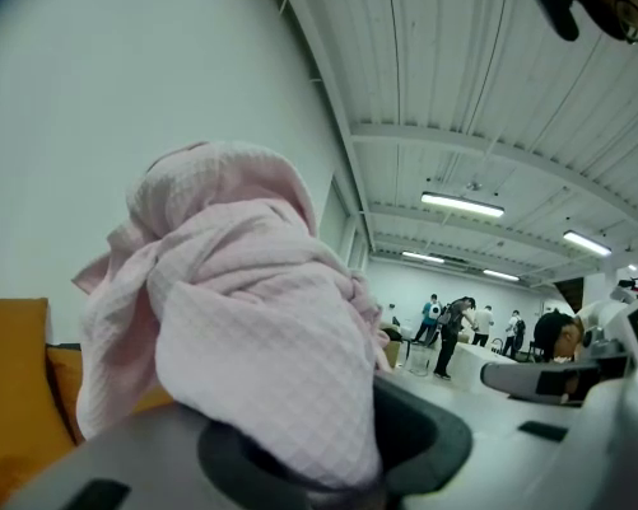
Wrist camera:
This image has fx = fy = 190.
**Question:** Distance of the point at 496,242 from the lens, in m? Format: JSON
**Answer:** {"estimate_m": 3.037}

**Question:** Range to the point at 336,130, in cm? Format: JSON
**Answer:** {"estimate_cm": 204.8}

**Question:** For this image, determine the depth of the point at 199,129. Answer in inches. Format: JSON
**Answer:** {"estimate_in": 28.1}

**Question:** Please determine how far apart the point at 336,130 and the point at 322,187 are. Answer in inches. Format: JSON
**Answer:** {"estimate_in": 30.2}

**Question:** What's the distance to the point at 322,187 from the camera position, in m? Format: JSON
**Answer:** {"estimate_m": 1.951}

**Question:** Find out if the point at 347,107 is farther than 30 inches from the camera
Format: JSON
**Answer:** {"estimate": true}

